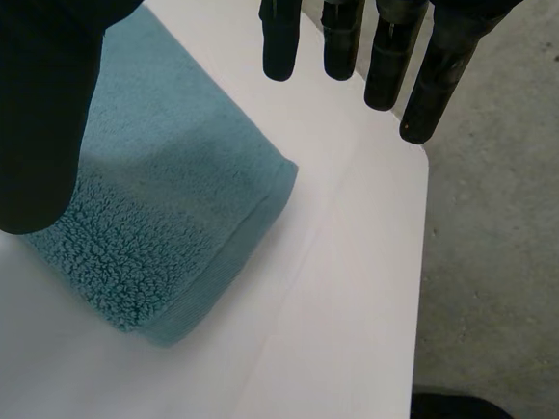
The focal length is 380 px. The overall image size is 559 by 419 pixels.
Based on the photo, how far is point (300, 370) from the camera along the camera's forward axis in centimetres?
22.8

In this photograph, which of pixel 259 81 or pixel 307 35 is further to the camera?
pixel 307 35

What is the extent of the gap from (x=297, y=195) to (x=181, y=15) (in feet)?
0.616

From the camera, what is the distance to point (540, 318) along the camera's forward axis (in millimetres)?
757

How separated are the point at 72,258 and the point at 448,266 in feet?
2.460

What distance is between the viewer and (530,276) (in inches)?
28.27

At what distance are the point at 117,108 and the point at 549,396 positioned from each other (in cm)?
105.4

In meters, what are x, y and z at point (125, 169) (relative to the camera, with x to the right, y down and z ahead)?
(-0.078, -0.021, 0.191)

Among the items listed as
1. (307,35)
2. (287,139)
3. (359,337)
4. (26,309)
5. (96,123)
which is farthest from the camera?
(307,35)

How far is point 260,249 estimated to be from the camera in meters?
0.253

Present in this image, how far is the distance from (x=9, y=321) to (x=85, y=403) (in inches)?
1.68

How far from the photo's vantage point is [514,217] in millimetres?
669

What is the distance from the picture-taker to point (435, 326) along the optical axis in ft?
2.835

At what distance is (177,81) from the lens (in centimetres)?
25.0

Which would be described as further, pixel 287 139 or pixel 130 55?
pixel 287 139

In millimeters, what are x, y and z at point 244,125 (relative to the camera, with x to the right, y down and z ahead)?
(-25, -60, 270)

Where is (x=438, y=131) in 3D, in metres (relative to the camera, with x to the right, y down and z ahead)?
(0.263, -0.129, 0.636)

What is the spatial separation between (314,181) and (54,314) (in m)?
0.236

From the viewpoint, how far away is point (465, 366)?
89.7 cm

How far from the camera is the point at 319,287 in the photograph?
277 mm

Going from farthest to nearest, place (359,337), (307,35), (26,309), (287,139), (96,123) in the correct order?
(307,35), (287,139), (359,337), (96,123), (26,309)

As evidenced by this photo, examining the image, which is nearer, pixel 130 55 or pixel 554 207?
pixel 130 55

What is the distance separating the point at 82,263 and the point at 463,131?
0.619 metres
